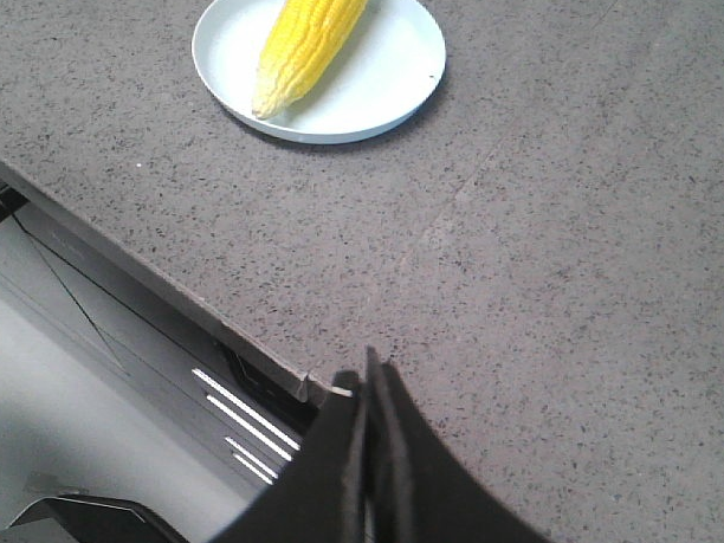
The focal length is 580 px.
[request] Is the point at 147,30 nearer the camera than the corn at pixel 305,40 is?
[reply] no
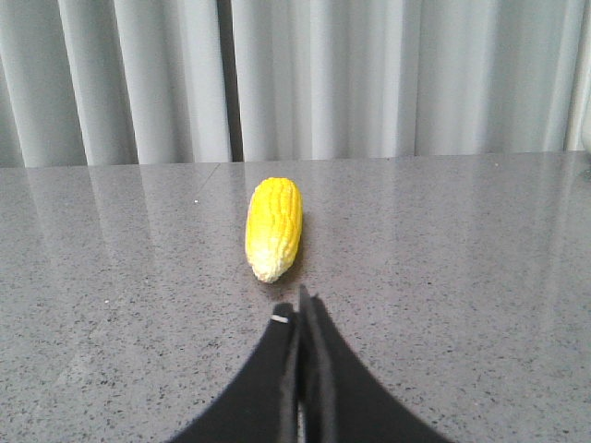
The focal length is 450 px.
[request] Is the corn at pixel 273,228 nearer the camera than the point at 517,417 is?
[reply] no
